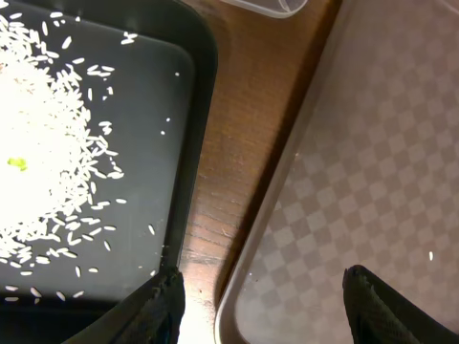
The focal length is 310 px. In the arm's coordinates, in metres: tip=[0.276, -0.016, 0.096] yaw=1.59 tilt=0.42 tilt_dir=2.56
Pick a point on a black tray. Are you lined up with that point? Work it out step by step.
Black tray: at (162, 79)
Spot straight below the gripper: (219, 206)
Error right in the picture ~ -0.033 m
Error up in the picture ~ 0.077 m
Picture right, in the arm's axes = (cos(yaw), sin(yaw)) = (cos(1.59), sin(1.59)) = (-0.019, 1.000)
Picture up, in the arm's axes = (-sin(yaw), cos(yaw)) = (-1.000, -0.019)
Move = error right * picture right + error up * picture up = -0.033 * (-0.019, 1.000) + 0.077 * (-1.000, -0.019) = (-0.076, -0.034) m
New position = tip + move = (0.276, -0.016) + (-0.076, -0.034) = (0.200, -0.050) m
Length of the move = sqrt((-0.076)**2 + (-0.034)**2) = 0.083 m
Lined up (within 0.02 m)? 0.083 >= 0.02, so no
